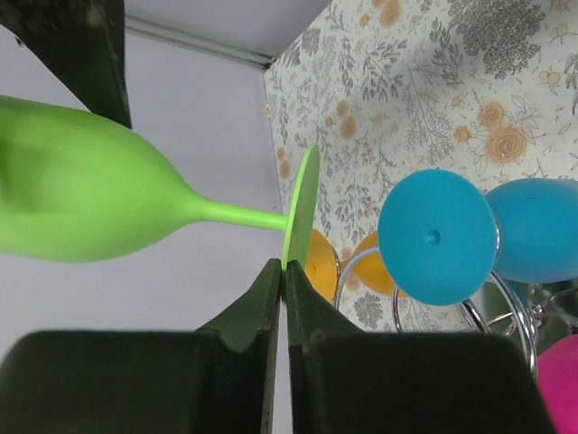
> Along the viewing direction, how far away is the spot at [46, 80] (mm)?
592 millimetres
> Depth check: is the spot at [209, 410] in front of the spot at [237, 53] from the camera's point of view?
yep
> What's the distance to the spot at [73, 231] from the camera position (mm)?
150 millimetres
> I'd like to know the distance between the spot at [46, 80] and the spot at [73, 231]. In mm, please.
600 millimetres
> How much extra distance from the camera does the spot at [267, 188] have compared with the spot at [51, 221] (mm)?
658 millimetres
